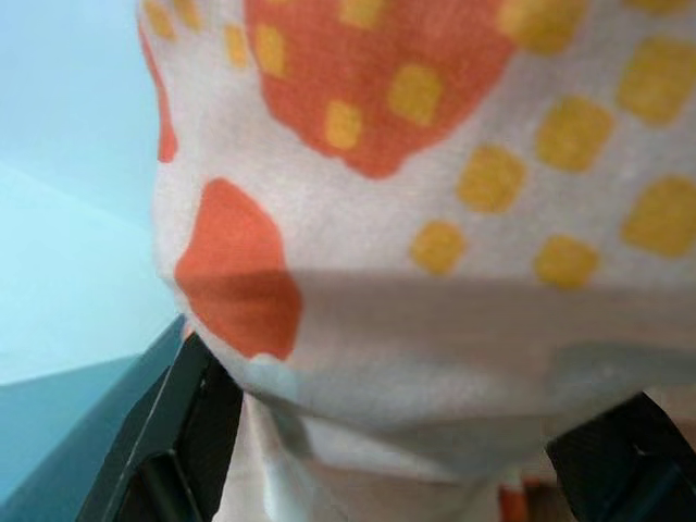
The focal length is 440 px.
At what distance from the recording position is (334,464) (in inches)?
3.43

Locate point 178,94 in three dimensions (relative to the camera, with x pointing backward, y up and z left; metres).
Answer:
(-0.062, 0.023, 0.024)

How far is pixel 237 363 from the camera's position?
0.07 metres

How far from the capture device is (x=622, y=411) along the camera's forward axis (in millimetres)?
74

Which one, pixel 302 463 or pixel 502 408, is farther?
pixel 302 463

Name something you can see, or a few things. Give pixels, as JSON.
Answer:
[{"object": "printed pillow fabric", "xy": [435, 218]}]

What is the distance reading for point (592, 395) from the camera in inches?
2.70

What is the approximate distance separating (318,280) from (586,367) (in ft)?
0.14

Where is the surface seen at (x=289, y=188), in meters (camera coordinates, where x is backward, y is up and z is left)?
(-0.057, 0.009, 0.008)

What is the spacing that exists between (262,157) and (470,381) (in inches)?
1.62

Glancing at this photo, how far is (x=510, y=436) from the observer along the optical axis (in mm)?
75

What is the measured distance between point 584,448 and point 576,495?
0.01 metres

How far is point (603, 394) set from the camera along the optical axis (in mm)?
69

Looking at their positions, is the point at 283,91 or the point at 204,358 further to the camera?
the point at 204,358

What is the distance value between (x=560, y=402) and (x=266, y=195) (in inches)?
2.12

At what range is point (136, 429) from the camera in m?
0.07

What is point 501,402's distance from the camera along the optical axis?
6.3 cm
